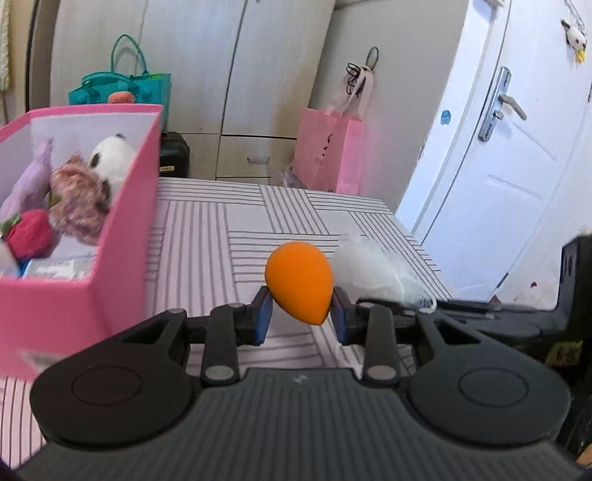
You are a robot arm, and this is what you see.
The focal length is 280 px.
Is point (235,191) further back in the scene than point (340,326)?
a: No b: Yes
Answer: b
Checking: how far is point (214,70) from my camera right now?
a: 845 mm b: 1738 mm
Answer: a
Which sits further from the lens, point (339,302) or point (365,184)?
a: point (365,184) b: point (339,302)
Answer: a
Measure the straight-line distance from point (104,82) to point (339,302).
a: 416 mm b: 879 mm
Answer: b
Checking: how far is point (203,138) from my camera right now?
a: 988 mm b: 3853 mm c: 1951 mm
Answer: a
